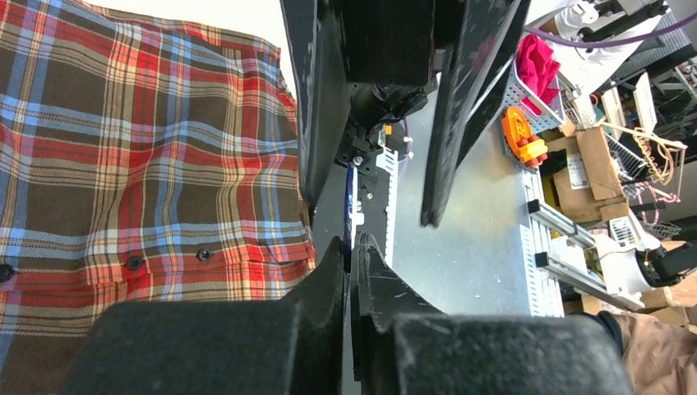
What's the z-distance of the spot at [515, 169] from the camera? It's about 82.2cm away.
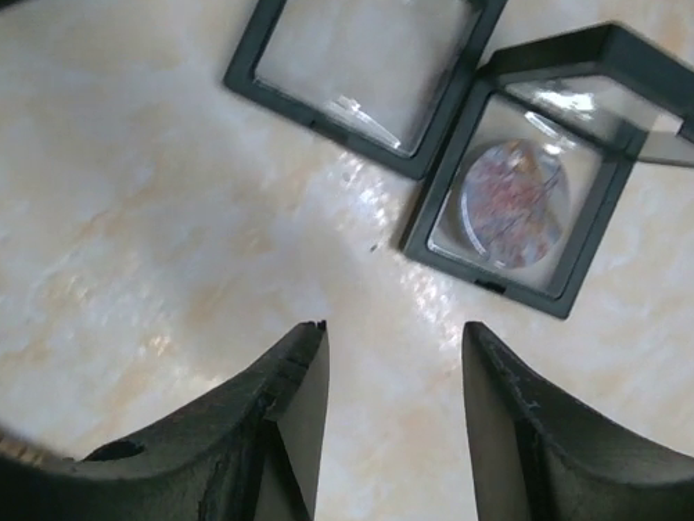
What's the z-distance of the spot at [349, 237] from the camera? It's about 20.6cm away.
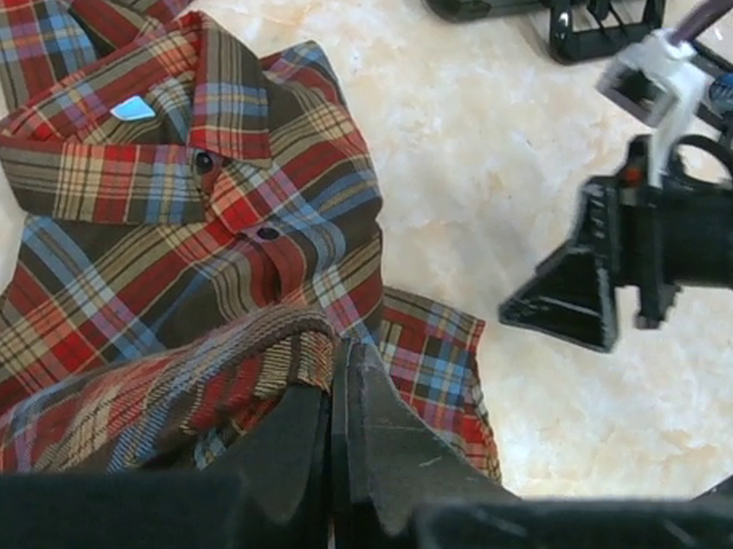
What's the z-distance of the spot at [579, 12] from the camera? It's about 63.8cm away.
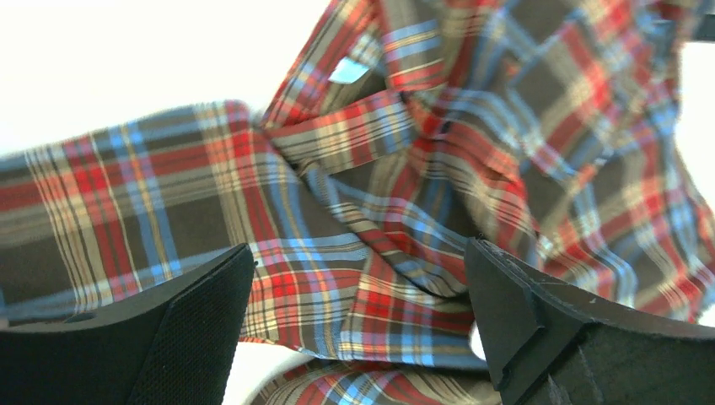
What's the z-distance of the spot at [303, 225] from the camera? It's about 25.7cm away.
